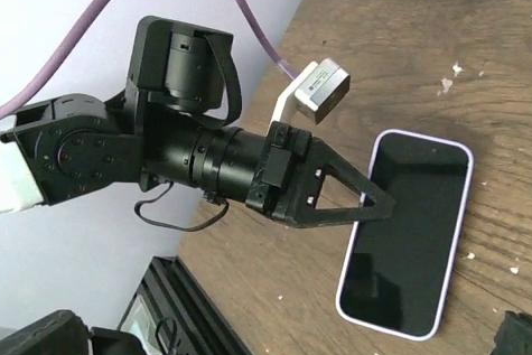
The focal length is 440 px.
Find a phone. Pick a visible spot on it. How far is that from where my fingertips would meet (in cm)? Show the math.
Where the fingertips would meet: at (291, 339), depth ≈ 9.5 cm
Phone: at (392, 288), depth ≈ 34.7 cm
Forward = object depth − fingertip depth = 34.7 − 9.5 = 25.2 cm
Right of the fingertips ≈ 8.4 cm
Down from the fingertips ≈ 5.1 cm
Straight-line distance = √(forward² + right² + down²) = √(25.2² + 8.4² + 5.1²) = 27.0 cm
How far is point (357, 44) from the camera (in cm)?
52.8
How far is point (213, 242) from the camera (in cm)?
61.4
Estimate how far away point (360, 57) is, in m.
0.514
